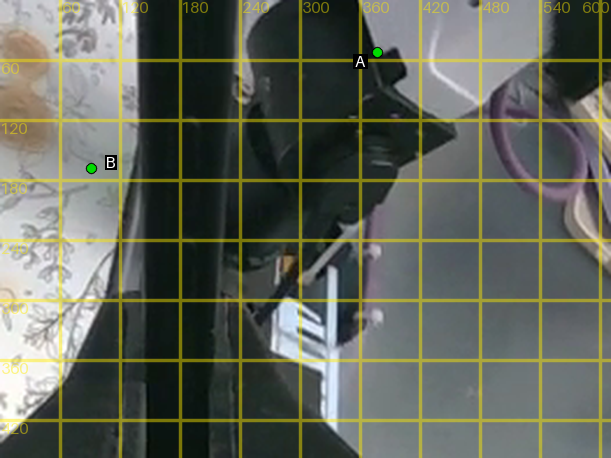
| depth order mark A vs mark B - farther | mark B |
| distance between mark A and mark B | 16.0 centimetres |
